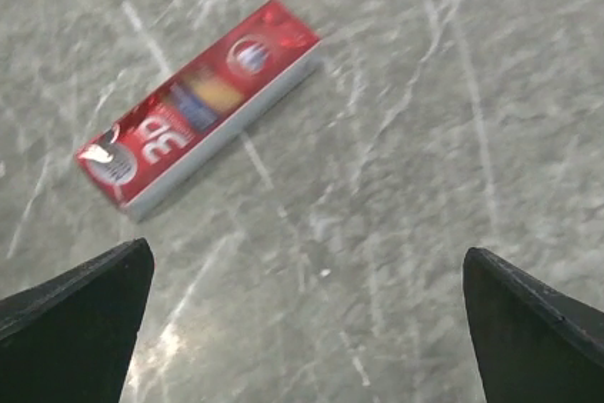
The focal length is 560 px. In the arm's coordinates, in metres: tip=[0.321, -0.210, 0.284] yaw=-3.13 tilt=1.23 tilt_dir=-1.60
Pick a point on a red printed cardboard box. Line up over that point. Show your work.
Red printed cardboard box: at (206, 103)
Spot straight below the gripper: (275, 343)
Gap right in the image: about -0.059 m
Gap up in the image: about 0.167 m
Image right, in the arm's axes = (cos(yaw), sin(yaw)) = (cos(-3.13), sin(-3.13)) = (-1.000, -0.012)
Image up, in the arm's axes = (-sin(yaw), cos(yaw)) = (0.012, -1.000)
Move = gap right * image right + gap up * image up = -0.059 * (-1.000, -0.012) + 0.167 * (0.012, -1.000) = (0.061, -0.166) m
Target = tip + move = (0.321, -0.210) + (0.061, -0.166) = (0.382, -0.376) m
Distance to move = sqrt(0.061^2 + (-0.166)^2) = 0.177 m
Lined up already (within 0.02 m)? 0.177 >= 0.02, so no
